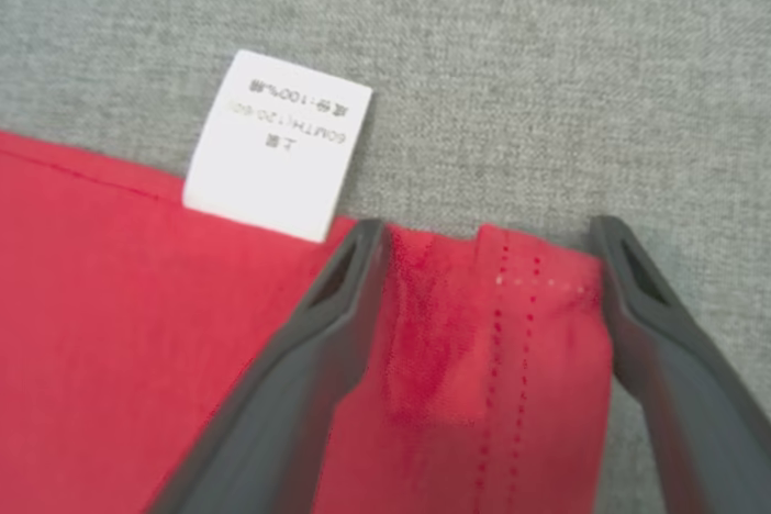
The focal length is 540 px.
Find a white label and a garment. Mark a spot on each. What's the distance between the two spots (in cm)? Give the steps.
White label: pixel (278, 137), depth: about 10.0 cm
Garment: pixel (24, 315), depth: about 10.2 cm
Offset across the image: about 6.1 cm
Depth offset = 10.2 - 10.0 = 0.2 cm
Straight-line distance = sqrt(offset across the image^2 + depth offset^2) = sqrt(6.1^2 + 0.2^2) = 6.1 cm
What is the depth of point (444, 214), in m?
0.103
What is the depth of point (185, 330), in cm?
9.9
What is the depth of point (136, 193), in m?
0.102
